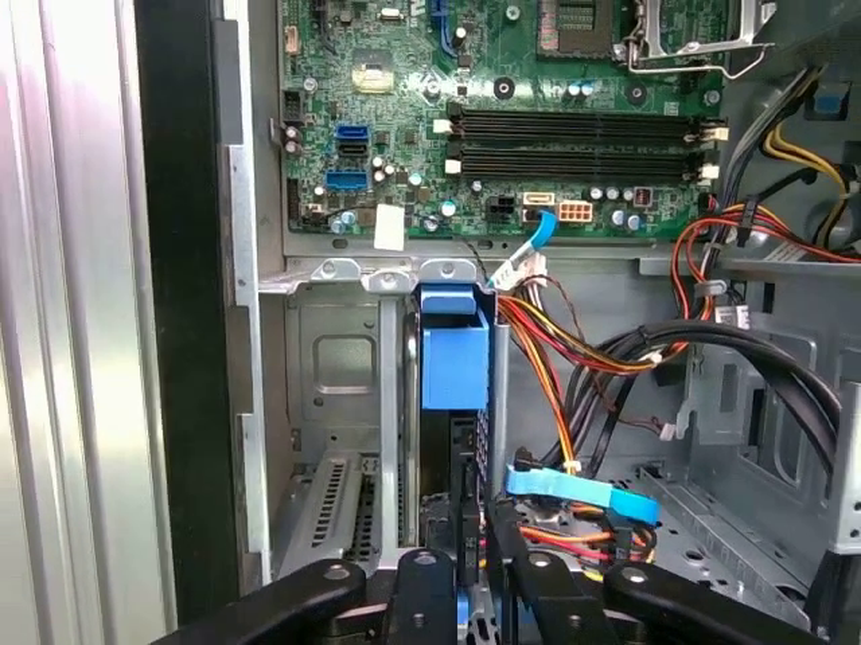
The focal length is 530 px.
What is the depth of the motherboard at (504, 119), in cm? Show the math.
Physical span ~ 24.0 cm
Edges: (281, 119), (717, 119)
Apparent span = 717 - 281 = 436 px
Distance from the camera = focal length * physical span / apparent span = 530 * 24.0 / 436 = 29.2 cm
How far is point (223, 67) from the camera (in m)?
0.142
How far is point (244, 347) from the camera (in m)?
0.156
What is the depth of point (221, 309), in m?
0.147
